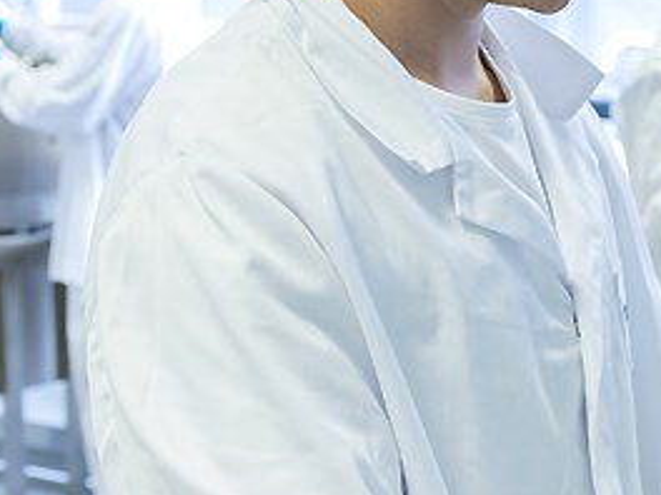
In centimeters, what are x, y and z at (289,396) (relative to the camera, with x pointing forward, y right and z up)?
(94, -2, -8)

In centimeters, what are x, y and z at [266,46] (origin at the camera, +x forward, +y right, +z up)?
(113, -4, 13)

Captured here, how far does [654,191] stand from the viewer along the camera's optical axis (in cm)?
284

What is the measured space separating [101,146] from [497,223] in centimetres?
277

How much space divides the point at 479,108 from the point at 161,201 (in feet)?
0.85

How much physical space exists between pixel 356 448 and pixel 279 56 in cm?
30

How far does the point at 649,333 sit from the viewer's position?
127 cm

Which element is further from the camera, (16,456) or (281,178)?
(16,456)

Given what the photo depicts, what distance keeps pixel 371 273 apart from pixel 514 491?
179 mm

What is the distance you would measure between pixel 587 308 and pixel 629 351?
95 millimetres

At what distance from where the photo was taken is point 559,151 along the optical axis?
49.4 inches

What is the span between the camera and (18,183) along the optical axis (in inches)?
167

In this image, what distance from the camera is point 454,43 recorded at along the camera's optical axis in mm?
1215

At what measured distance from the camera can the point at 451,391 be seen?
1.08 meters

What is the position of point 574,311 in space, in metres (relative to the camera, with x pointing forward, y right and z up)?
(1.16, 0.16, -0.04)

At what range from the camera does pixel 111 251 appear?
104cm

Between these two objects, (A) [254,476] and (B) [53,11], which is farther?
(B) [53,11]

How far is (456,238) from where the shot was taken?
1.10 metres

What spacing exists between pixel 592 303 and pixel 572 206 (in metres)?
0.08

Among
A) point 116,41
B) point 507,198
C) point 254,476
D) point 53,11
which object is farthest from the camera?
point 53,11

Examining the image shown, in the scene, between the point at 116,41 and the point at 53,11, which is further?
the point at 53,11

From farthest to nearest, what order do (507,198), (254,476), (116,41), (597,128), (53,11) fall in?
(53,11) → (116,41) → (597,128) → (507,198) → (254,476)

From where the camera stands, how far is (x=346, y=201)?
106 cm
